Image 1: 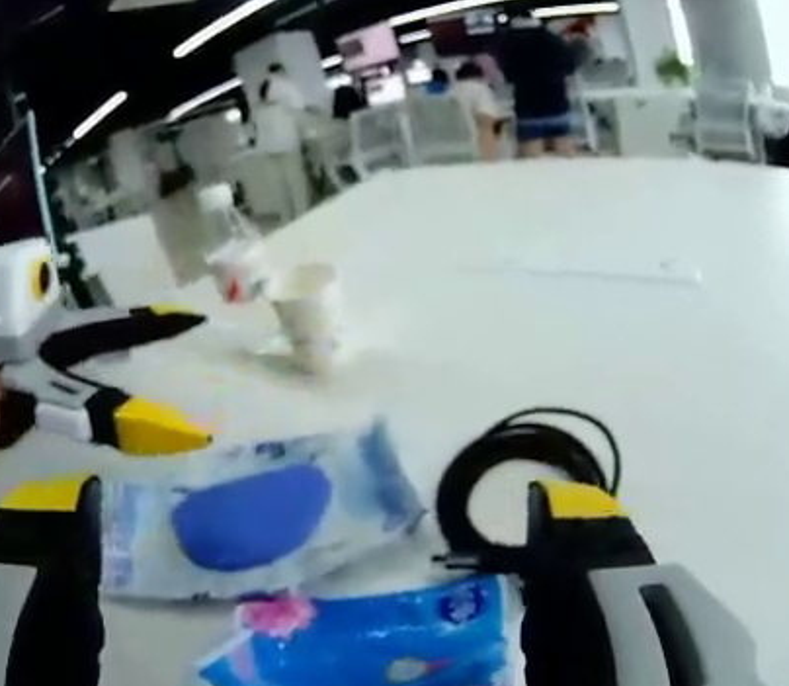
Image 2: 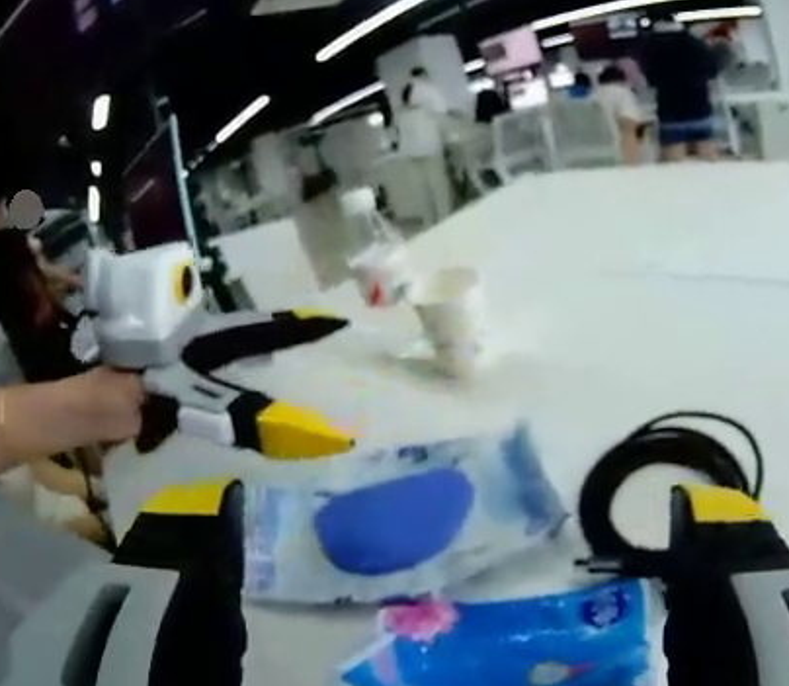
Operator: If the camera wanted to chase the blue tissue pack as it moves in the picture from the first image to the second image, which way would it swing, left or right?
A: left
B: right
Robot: B
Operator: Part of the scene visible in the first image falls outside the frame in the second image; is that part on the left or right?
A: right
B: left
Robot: A
